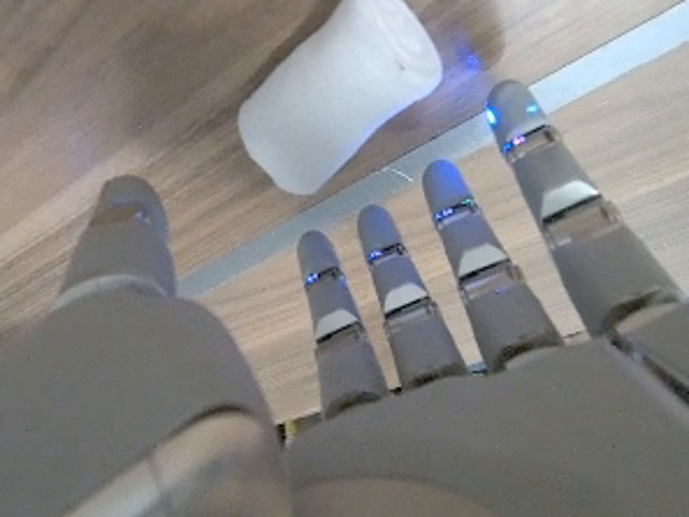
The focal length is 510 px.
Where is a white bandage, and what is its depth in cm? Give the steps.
Pixel: (360, 70)
Edges: (262, 165), (412, 15)
Apparent span = √((412 − 262)² + (165 − 15)²) = 212 px
Physical span ≈ 5.7 cm
Depth = focal length × physical span / apparent span = 510 × 5.7 / 212 = 13.7 cm
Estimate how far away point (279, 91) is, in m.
0.146
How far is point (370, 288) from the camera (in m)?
0.290
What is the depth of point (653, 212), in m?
0.256
